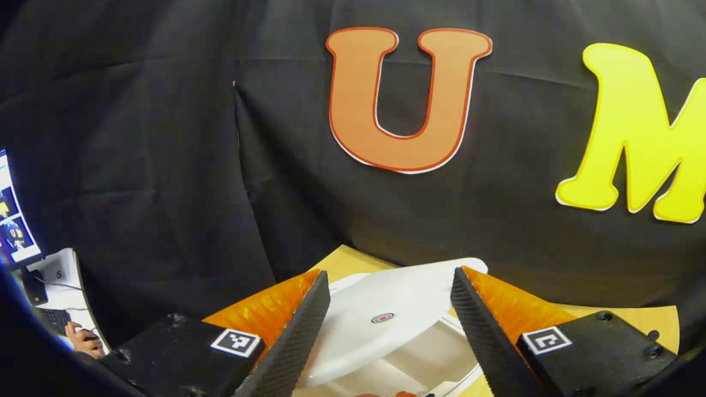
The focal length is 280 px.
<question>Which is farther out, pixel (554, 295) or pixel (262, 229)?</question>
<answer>My answer is pixel (262, 229).</answer>
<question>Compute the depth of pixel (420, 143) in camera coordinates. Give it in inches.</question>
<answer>Looks like 16.9 inches.</answer>
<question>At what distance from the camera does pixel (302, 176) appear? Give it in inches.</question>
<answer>Estimated at 23.5 inches.</answer>
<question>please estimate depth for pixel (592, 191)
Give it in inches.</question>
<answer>11.7 inches.</answer>
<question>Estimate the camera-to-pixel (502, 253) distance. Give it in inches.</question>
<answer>Approximately 16.9 inches.</answer>
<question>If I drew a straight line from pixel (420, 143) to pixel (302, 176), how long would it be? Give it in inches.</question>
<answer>Somewhere around 11.1 inches.</answer>
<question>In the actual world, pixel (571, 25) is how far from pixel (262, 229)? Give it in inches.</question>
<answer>Close to 34.4 inches.</answer>
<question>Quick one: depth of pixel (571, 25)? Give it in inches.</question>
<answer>The depth is 8.8 inches.</answer>
